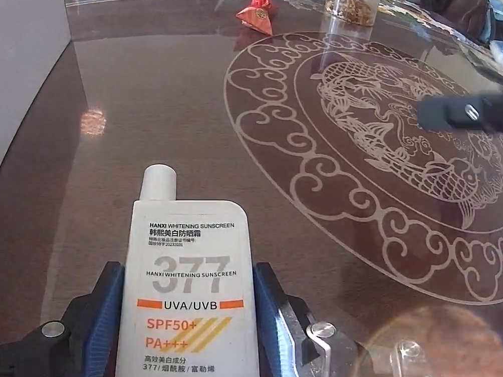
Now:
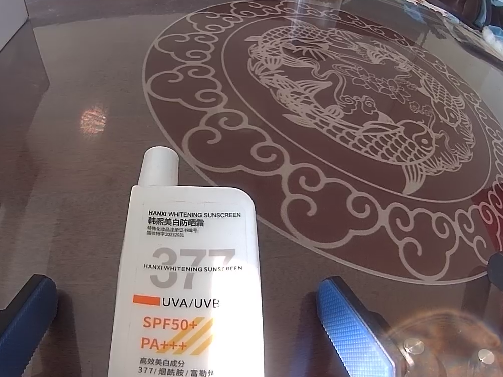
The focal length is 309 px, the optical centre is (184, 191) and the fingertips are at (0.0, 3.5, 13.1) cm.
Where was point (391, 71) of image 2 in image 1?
[433, 108]
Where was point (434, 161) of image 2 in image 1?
[479, 196]
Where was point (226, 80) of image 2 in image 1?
[309, 123]
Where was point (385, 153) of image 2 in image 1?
[445, 192]
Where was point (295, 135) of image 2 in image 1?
[379, 180]
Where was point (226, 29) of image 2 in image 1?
[290, 65]
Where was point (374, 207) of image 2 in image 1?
[445, 243]
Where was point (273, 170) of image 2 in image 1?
[370, 216]
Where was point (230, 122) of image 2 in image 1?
[325, 168]
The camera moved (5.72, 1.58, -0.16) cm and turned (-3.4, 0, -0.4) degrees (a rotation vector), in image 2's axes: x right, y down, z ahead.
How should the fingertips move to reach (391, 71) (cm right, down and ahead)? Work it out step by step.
Same point in image 1: (433, 108)
Lens distortion: too large to triangulate
Depth by eye ≈ 21.7 cm
Right of the camera ≈ 18.6 cm
Down from the camera ≈ -10.8 cm
Offset = (right, down, depth) - fingertips = (18.6, -10.8, 21.7) - (0.0, 3.5, 13.1) = (18.6, -14.3, 8.6) cm
Would the fingertips close on that exact spot? no
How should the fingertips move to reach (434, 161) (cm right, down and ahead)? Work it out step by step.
Same point in image 1: (479, 196)
Lens distortion: too large to triangulate
Depth by eye ≈ 15.5 cm
Right of the camera ≈ 16.7 cm
Down from the camera ≈ -2.0 cm
Offset = (right, down, depth) - fingertips = (16.7, -2.0, 15.5) - (0.0, 3.5, 13.1) = (16.7, -5.5, 2.4) cm
Would the fingertips close on that exact spot? no
